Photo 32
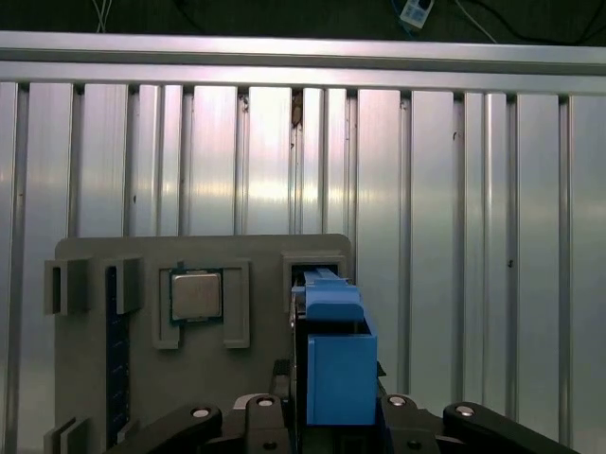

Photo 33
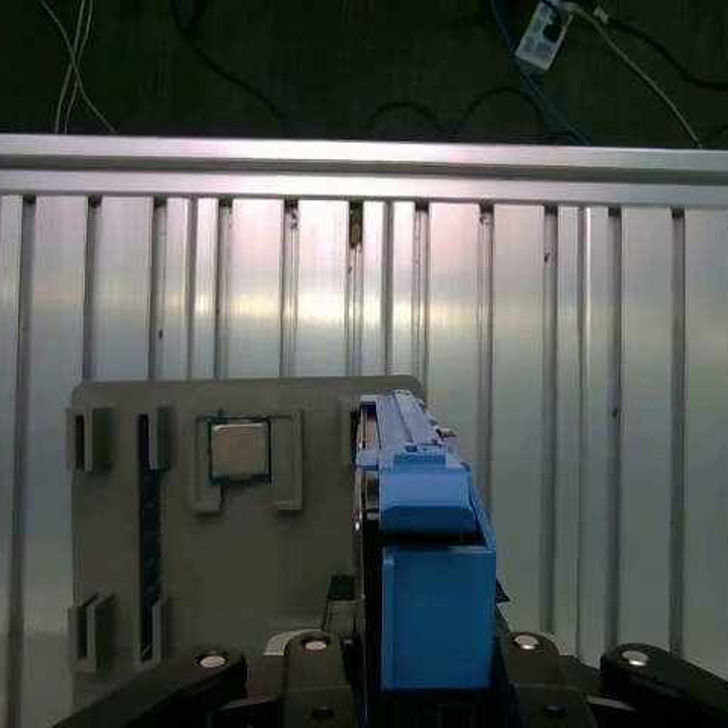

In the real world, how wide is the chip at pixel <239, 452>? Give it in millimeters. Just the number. 33
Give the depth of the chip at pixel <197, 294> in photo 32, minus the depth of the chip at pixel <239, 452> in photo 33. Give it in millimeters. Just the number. -93
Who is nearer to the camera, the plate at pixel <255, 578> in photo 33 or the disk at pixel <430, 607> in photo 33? disk
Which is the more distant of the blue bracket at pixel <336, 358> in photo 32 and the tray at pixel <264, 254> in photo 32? tray
